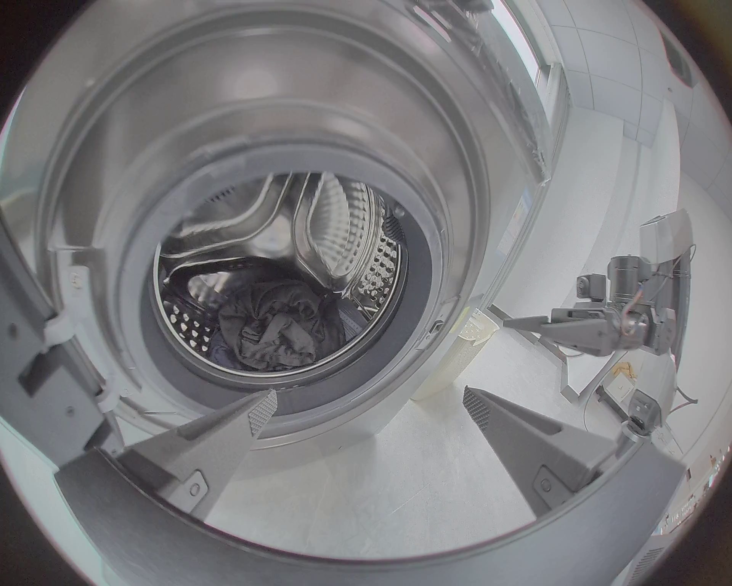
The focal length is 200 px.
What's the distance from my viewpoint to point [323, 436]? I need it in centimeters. From where the picture was taken, point [323, 436] is about 34.4 centimeters away.
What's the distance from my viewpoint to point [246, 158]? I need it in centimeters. From where the picture was taken, point [246, 158] is about 8.2 centimeters away.
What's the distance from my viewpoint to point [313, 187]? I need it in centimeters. From where the picture was taken, point [313, 187] is about 35.6 centimeters away.
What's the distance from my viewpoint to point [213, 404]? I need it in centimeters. From where the picture was taken, point [213, 404] is about 17.8 centimeters away.
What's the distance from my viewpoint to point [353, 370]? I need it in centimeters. From where the picture was taken, point [353, 370] is about 30.9 centimeters away.
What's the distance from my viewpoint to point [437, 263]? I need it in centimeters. From where the picture was taken, point [437, 263] is about 21.1 centimeters away.
